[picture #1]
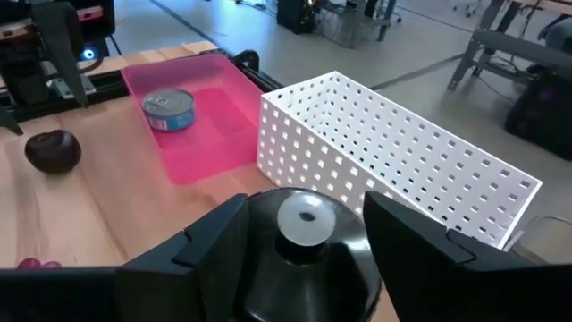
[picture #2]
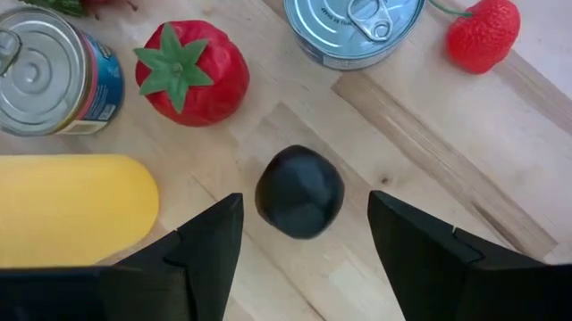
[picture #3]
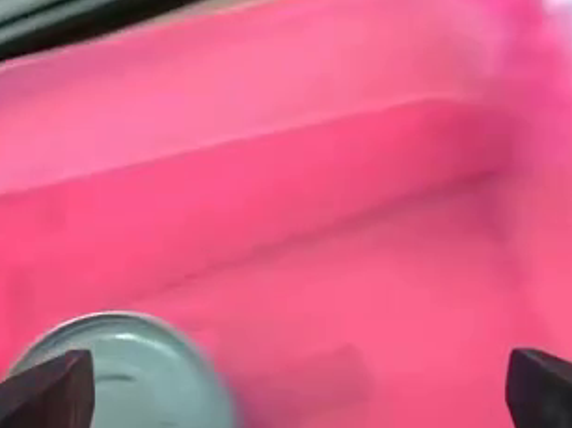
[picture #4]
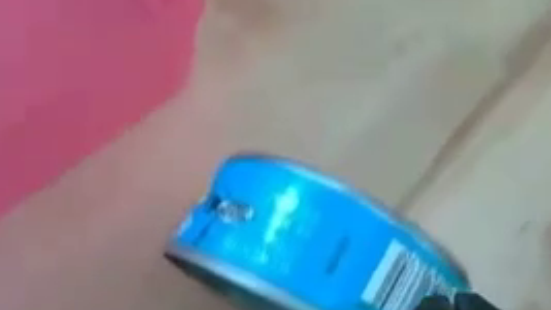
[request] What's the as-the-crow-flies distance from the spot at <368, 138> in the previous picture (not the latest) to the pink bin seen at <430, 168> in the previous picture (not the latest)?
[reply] Around 0.03 m.
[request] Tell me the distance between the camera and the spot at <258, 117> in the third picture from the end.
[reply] Estimated at 0.22 m.
